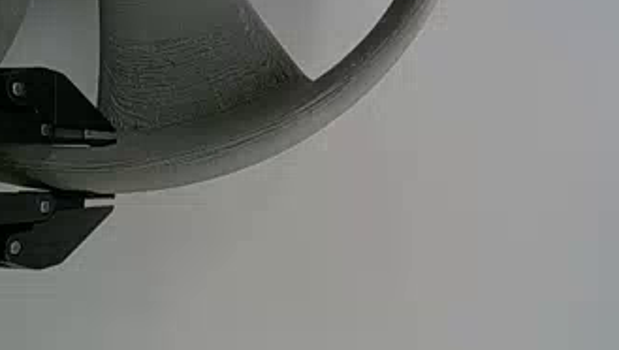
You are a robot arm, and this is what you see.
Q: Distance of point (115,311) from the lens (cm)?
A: The depth is 23.4 cm.
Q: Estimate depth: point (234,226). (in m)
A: 0.244 m, roughly.
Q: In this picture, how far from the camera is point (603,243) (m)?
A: 0.282 m, roughly.
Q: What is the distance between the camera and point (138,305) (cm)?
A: Depth: 23.6 cm.
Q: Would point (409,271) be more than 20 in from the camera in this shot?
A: Nope
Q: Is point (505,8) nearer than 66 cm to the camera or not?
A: Yep
